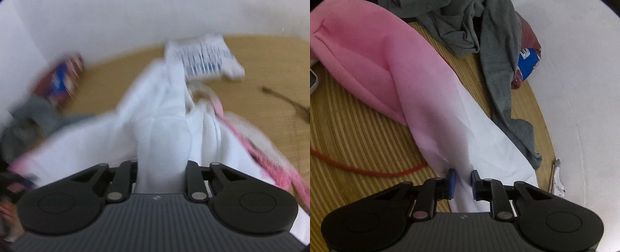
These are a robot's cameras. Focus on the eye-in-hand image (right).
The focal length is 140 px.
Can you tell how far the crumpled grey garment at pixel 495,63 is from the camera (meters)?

about 0.270 meters

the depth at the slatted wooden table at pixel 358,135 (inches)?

about 4.6 inches

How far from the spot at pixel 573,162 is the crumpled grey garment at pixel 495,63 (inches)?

about 25.4 inches

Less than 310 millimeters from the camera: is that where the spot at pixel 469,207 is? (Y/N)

Y

